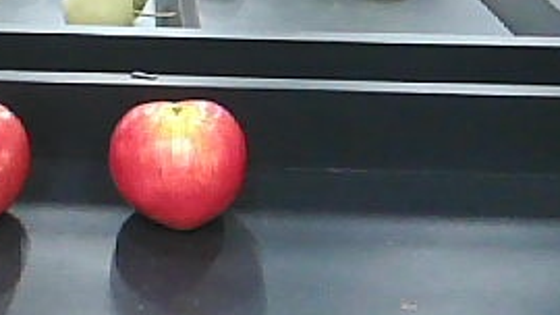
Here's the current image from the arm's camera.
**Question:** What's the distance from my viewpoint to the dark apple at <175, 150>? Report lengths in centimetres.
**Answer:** 70.3 cm

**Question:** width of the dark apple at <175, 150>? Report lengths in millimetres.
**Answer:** 96 mm

